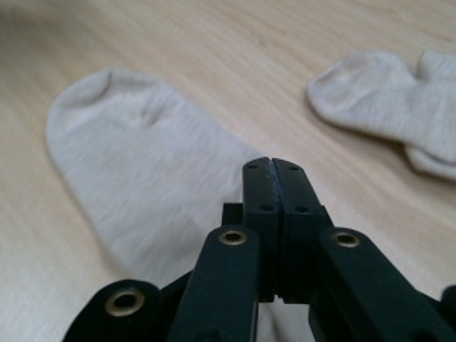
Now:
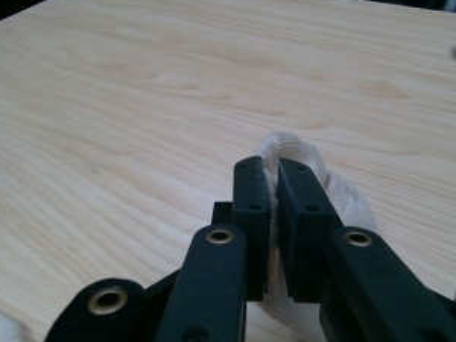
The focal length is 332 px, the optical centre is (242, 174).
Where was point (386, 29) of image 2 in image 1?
out of view
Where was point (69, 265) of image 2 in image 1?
[250, 116]
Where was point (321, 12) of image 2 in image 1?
out of view
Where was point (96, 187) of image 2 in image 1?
[267, 57]
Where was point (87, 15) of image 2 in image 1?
out of view
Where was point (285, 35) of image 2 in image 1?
out of view
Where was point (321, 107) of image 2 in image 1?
out of view
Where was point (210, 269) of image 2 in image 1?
on the gripper
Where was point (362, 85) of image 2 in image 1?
out of view
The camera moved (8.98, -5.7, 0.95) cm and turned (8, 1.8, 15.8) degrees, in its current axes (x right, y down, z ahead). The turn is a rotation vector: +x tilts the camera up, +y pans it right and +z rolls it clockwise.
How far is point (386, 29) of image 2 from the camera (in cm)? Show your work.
Match in image 1: out of view, so can't triangulate
Depth ≈ 34.2 cm
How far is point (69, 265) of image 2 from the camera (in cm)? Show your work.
Match in image 1: (250, 116)
Lens distortion: small
Corrected for the turn = (250, 116) rotated by (-8, -1.8, -15.8) degrees = (230, 164)
Parallax in x = 230 - 69 = 161 px
Pixels from centre = 230 - 242 = -12 px
Depth = (focal length · move right - pixels from centre · move ahead) / parallax = (332 · 8.98 - (-12) · 0.95) / 161 = (2981.36 - (-11.4)) / 161 = 2992.76 / 161 = 18.6 cm
